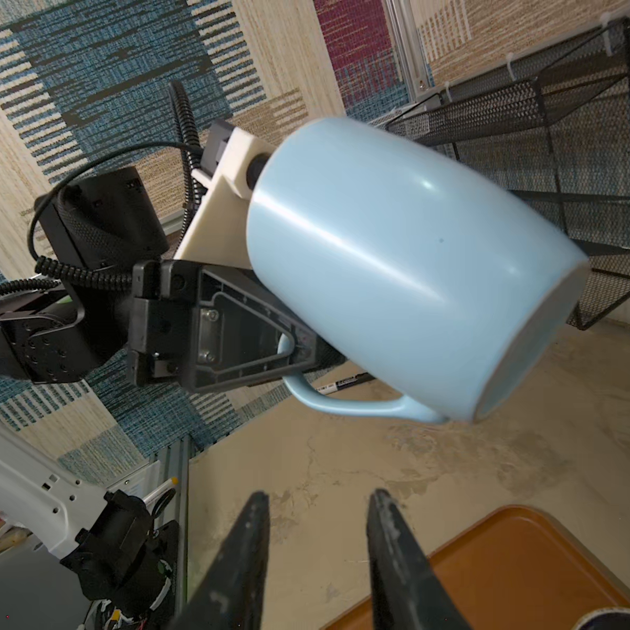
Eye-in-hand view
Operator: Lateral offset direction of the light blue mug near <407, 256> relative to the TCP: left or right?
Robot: Right.
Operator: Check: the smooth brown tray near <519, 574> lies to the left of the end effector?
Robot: Nope.
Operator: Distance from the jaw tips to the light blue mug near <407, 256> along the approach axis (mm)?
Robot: 39mm.
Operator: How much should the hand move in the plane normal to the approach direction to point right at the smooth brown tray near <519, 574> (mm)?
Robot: Right by 194mm, then down by 275mm.
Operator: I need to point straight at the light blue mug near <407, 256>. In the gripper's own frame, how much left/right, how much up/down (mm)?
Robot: Right by 28mm, then up by 53mm.
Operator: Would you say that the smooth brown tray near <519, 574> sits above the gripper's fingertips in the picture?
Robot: Nope.
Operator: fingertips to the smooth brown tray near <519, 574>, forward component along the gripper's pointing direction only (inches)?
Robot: 5.2in.
